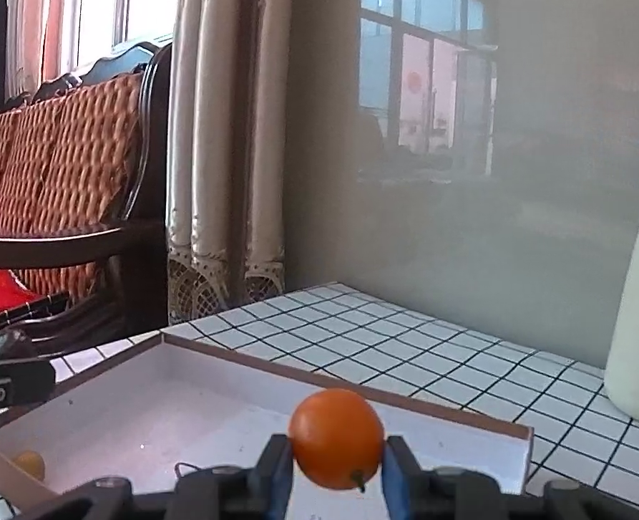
Q1. the depth at the surface at (510,253)? Reply in plain English.
A1. The range from the camera to the surface at (510,253) is 61.7 cm.

Q2. Hey, which is nearer the camera, the surface at (77,236) or the surface at (265,383)? Reply in plain English.
A2. Between the surface at (77,236) and the surface at (265,383), the lens is nearest to the surface at (265,383).

Q3. Is the camera more than 140 cm away from the surface at (147,102)? Write 1 for yes and 0 for no.
A3. 0

Q4. Work out which of the surface at (76,87) and the surface at (9,432) is closer to the camera. Reply in plain English.
A4. In the comparison between the surface at (76,87) and the surface at (9,432), the closer to the camera is the surface at (9,432).

